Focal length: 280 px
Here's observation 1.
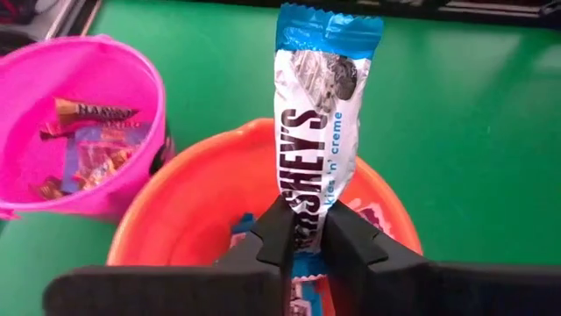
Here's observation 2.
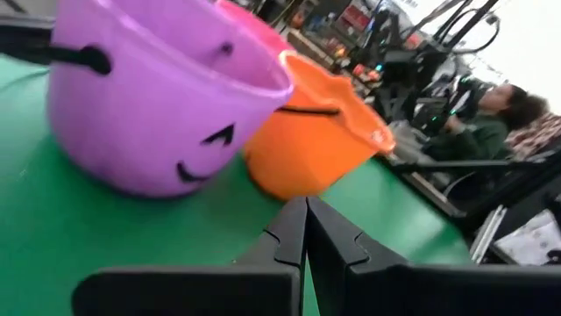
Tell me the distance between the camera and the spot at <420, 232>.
Estimated at 543 millimetres.
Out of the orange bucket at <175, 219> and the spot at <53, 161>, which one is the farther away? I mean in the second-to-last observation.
Probably the spot at <53, 161>.
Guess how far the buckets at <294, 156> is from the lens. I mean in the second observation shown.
It's 300 millimetres away.
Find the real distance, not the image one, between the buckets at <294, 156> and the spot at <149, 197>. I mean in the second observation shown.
Somewhere around 143 millimetres.
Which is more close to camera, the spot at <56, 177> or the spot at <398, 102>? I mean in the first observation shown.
Looks like the spot at <56, 177>.
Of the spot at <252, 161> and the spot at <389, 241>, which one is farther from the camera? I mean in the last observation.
The spot at <389, 241> is further away.
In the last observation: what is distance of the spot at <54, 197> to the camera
Roughly 194 millimetres from the viewpoint.
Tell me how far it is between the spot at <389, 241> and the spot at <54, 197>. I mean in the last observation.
approx 418 millimetres
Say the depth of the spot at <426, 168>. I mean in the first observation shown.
Depth: 328 millimetres.
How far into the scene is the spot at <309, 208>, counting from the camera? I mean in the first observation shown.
90 millimetres or so.
